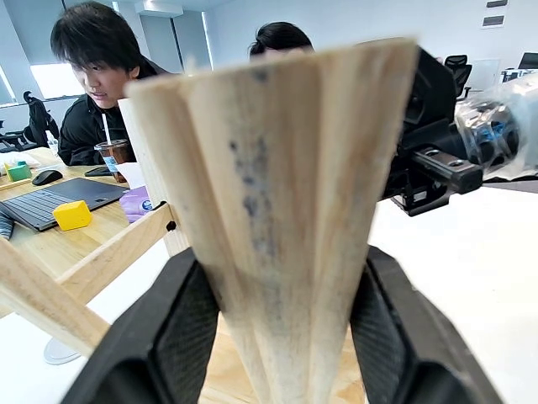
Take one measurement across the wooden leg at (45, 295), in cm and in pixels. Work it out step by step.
True size ≈ 2.5 cm
Edges: (27, 318), (55, 283)
Apparent size = √((55 - 27)² + (318 - 283)²) = 45 px
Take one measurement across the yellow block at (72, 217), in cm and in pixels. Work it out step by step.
True size ≈ 5.1 cm
Edges: (69, 203), (75, 228)
Apparent size = √((75 - 69)² + (228 - 203)²) = 26 px
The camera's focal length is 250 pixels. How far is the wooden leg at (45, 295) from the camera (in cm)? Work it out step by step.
Depth = focal length × true size / apparent size = 250 × 2.5 / 45 = 13.9 cm
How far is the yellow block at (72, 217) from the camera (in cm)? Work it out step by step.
Depth = focal length × true size / apparent size = 250 × 5.1 / 26 = 49.0 cm
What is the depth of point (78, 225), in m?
0.47
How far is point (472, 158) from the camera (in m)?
0.16
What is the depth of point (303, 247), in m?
0.06
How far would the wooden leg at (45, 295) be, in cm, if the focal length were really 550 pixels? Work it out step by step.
Depth = focal length × true size / apparent size = 550 × 2.5 / 45 = 30.6 cm
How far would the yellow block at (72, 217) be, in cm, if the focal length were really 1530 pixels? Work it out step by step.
Depth = focal length × true size / apparent size = 1530 × 5.1 / 26 = 300.1 cm
